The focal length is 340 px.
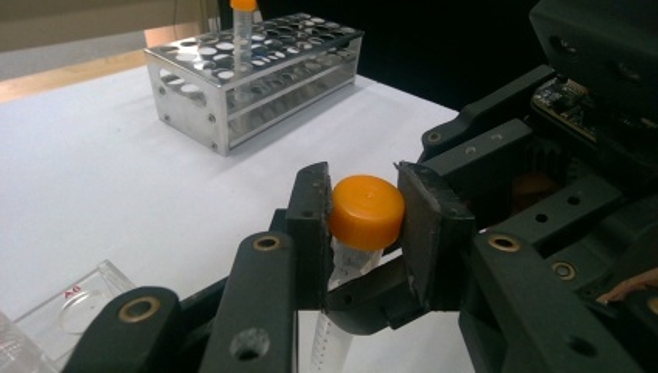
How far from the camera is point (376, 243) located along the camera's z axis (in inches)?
3.73

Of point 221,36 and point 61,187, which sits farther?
point 221,36

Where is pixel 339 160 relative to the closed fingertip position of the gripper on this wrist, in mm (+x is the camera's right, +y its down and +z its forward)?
(1, -28, 228)

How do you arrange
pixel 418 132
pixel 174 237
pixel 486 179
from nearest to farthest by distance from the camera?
pixel 486 179
pixel 174 237
pixel 418 132

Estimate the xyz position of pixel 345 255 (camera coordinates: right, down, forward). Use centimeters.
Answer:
(0.5, 2.1, 10.1)

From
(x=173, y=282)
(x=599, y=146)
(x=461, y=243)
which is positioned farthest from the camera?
(x=173, y=282)

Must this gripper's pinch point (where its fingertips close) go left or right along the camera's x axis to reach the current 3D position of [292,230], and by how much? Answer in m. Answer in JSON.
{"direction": "left", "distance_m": 0.018}

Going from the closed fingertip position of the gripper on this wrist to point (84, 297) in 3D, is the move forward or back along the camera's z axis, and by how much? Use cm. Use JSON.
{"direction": "forward", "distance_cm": 2.2}

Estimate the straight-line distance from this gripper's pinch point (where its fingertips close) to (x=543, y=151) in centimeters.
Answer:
6.5

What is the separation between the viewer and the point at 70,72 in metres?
0.453

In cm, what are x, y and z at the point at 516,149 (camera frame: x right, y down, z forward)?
(6.7, -1.3, 12.0)

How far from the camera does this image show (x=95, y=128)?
1.096 feet

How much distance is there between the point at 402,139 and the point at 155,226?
0.267 metres

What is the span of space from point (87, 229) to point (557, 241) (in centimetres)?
28.2

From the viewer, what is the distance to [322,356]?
0.383ft

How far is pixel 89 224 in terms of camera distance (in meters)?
0.245

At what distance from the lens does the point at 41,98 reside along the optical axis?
14.20 inches

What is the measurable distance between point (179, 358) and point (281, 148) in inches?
11.68

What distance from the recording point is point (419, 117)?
429 millimetres

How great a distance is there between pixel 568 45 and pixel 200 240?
0.237 meters

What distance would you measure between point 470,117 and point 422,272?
7.7 cm

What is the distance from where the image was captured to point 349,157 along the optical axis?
1.138 feet

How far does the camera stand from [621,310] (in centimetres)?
6.1

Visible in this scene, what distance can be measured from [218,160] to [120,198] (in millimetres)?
87

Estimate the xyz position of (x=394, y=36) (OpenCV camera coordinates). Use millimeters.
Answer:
(201, -453, 1015)

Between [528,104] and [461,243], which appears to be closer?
[461,243]

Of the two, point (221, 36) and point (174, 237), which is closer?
point (174, 237)
